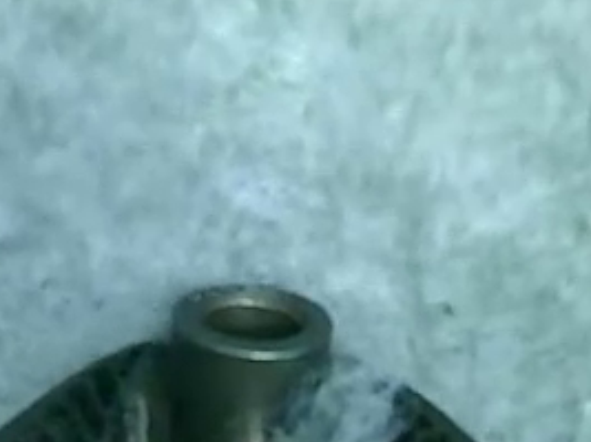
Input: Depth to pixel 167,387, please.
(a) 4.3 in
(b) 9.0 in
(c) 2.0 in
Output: a
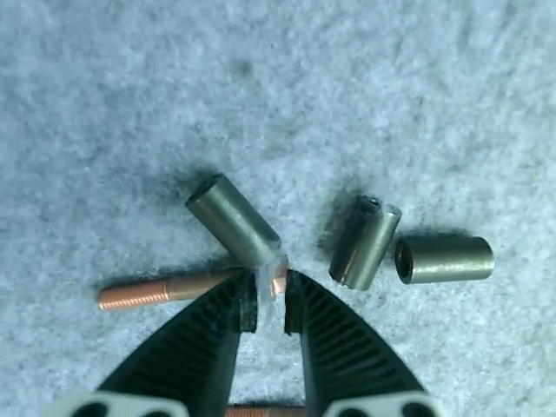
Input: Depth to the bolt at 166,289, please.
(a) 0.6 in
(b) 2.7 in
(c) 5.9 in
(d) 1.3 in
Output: c
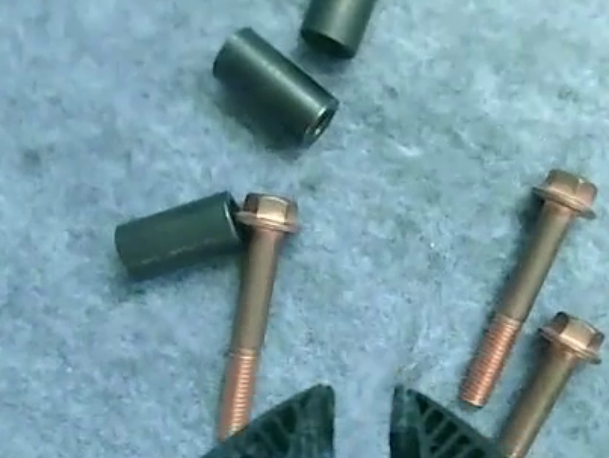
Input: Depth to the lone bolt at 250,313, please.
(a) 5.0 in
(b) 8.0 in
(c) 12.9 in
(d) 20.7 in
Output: b
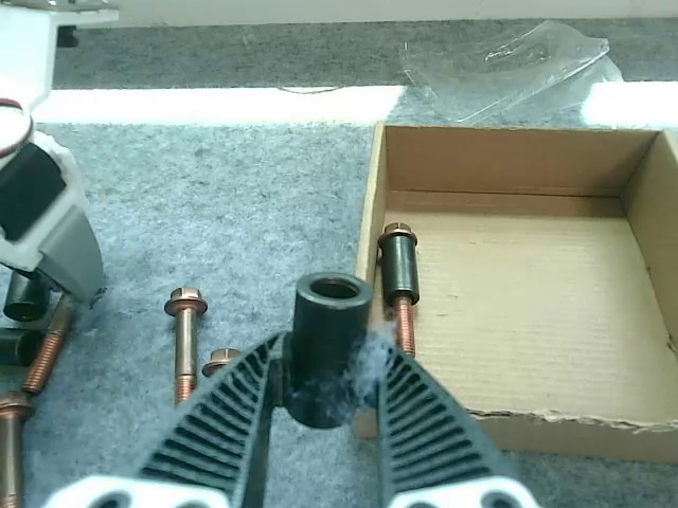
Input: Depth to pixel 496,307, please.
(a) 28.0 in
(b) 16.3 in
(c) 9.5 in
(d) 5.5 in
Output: c
